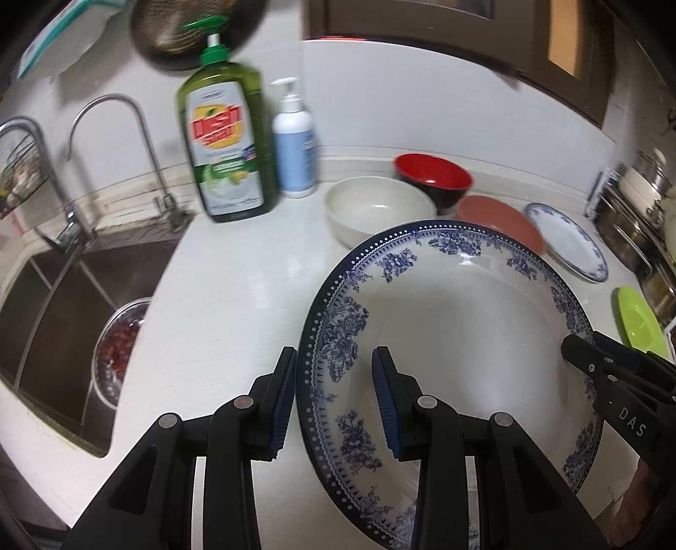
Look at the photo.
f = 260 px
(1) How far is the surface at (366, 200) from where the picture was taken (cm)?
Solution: About 32cm from the camera.
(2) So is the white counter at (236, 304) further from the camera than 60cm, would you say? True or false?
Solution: False
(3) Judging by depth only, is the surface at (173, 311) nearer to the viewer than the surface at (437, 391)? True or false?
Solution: False
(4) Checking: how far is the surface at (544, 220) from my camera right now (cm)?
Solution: About 37cm.
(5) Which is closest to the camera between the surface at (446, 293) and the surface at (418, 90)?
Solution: The surface at (446, 293).
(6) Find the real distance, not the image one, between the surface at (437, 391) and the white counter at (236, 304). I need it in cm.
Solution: About 20cm.
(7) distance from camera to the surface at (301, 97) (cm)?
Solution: The depth is 31cm.
